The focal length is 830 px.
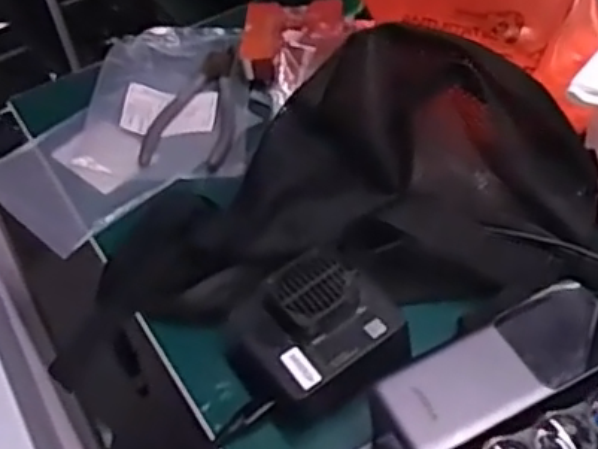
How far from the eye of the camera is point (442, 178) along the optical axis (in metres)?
0.508

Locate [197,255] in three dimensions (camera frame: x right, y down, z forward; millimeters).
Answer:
(-61, 19, 511)

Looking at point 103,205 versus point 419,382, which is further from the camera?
point 103,205

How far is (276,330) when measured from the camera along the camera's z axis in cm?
45.9

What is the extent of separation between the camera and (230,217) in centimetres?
51.1

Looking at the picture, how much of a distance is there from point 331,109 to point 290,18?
183 mm

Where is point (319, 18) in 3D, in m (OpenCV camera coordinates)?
(0.017, -0.167, 0.667)

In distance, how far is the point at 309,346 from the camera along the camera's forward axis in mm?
451

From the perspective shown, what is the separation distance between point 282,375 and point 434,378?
8.4cm

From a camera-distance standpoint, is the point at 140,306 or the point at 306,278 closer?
the point at 306,278

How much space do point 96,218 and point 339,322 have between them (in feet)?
0.711

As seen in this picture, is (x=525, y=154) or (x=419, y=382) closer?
(x=419, y=382)

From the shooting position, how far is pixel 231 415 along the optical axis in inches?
18.08

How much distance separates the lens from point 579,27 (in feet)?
1.841

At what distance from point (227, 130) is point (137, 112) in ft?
0.252

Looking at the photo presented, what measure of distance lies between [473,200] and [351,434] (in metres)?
0.162

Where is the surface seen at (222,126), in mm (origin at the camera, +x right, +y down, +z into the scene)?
(-56, -73, 622)

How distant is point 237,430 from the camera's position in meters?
0.456

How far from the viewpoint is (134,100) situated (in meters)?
0.644

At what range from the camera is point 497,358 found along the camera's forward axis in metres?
0.412

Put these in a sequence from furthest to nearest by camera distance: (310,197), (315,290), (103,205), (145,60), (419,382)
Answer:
1. (145,60)
2. (103,205)
3. (310,197)
4. (315,290)
5. (419,382)

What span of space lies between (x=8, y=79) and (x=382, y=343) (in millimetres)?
1309

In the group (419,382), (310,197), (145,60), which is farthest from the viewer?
(145,60)
